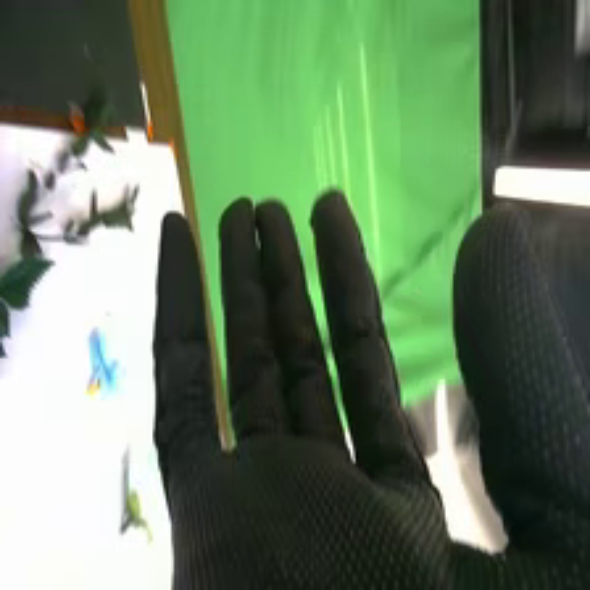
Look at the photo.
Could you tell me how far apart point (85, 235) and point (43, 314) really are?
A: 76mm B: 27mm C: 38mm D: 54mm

D: 54mm

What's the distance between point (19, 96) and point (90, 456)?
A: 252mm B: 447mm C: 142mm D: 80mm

C: 142mm

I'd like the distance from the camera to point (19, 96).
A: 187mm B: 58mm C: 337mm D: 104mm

A: 187mm

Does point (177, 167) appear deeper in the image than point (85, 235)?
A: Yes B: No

A: Yes

